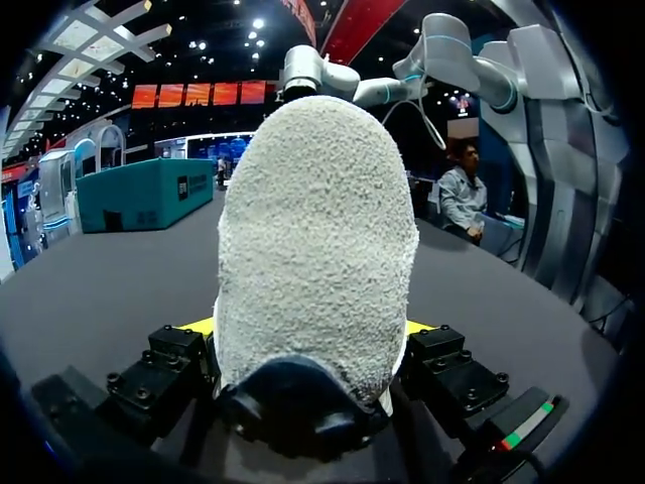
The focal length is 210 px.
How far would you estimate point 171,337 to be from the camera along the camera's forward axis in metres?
0.07

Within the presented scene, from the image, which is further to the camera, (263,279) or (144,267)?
(144,267)

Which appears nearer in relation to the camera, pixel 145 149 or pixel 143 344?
pixel 143 344

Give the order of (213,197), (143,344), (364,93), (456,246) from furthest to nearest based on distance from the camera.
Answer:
(213,197)
(364,93)
(456,246)
(143,344)

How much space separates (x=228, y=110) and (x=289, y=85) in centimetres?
509.5

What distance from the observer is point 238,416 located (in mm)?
43

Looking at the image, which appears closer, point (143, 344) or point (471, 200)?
point (143, 344)

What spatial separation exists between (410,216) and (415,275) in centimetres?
20.7

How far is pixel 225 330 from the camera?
5.8cm

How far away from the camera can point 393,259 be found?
5.8 cm

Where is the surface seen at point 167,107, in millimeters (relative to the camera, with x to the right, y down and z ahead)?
(-3540, -3229, 3505)

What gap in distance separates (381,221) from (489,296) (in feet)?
0.77

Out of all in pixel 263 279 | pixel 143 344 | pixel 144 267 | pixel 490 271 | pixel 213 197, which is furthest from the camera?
pixel 213 197

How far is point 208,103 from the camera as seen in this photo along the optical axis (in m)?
3.85

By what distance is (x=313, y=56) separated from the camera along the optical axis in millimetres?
403

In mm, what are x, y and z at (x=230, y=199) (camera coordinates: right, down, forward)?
(-25, -13, 61)

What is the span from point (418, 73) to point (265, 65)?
5136 mm

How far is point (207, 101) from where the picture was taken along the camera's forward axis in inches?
150.66

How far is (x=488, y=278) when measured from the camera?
0.723 ft

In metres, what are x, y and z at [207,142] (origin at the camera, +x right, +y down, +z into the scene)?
(-2.538, -2.327, 4.248)

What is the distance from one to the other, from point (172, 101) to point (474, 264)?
596.5 centimetres

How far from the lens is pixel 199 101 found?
3.75 meters

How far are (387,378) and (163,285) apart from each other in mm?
225
